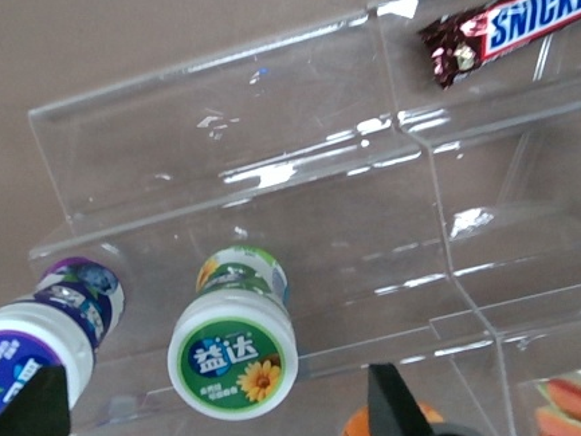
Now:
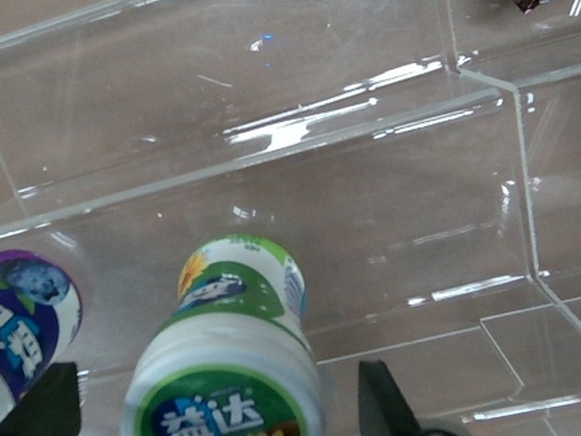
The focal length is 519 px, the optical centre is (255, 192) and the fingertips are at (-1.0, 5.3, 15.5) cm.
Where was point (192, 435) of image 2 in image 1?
[213, 364]
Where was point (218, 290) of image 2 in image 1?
[227, 278]
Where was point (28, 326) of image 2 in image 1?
[95, 307]
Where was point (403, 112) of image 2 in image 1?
[358, 158]
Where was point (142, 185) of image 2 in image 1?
[166, 212]
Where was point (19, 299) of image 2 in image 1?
[87, 289]
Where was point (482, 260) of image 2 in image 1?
[414, 264]
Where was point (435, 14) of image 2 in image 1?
[383, 87]
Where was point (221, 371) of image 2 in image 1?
[232, 321]
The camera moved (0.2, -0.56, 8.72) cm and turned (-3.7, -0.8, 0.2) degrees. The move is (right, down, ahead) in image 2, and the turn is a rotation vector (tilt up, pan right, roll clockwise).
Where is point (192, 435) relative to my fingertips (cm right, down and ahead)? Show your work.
In image 1: (213, 364)
Lens distortion: small
Corrected for the turn = (213, 364) rotated by (3.7, 0.8, -0.2) degrees = (222, 328)
Shift in y = 328 - 435 = -107 px
Pixels from centre = 328 - 192 = 136 px
Depth = (focal length * move down - pixels from centre * move ahead) / shift = (519 * (-0.56) - 136 * 8.72) / (-107) = (-290.64 - 1185.92) / (-107) = -1476.56 / (-107) = 13.8 cm
Right of the camera = (x - centre x) * depth / focal length = (192 - 255) * 13.8 / 519 = -1.7 cm
Down from the camera = (y - centre y) * depth / focal length = (435 - 192) * 13.8 / 519 = 6.5 cm
Offset = (right, down, depth) - fingertips = (-1.7, 6.5, 13.8) - (-1.0, 5.3, 15.5) = (-0.7, 1.2, -1.7) cm
Between the fingers? yes
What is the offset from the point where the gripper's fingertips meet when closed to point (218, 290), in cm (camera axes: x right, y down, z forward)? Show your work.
In image 1: (227, 278)
Lens distortion: small
Corrected for the turn = (227, 278) rotated by (3.7, 0.8, -0.2) degrees = (235, 244)
Shift in y = 244 - 290 = -46 px
Pixels from centre = 244 - 192 = 52 px
Depth = (focal length * move down - pixels from centre * move ahead) / shift = (519 * (-0.56) - 52 * 8.72) / (-46) = (-290.64 - 453.44) / (-46) = -744.08 / (-46) = 16.2 cm
Right of the camera = (x - centre x) * depth / focal length = (218 - 255) * 16.2 / 519 = -1.2 cm
Down from the camera = (y - centre y) * depth / focal length = (290 - 192) * 16.2 / 519 = 3.1 cm
Offset = (right, down, depth) - fingertips = (-1.2, 3.1, 16.2) - (-1.0, 5.3, 15.5) = (-0.2, -2.2, 0.7) cm
Between the fingers? no
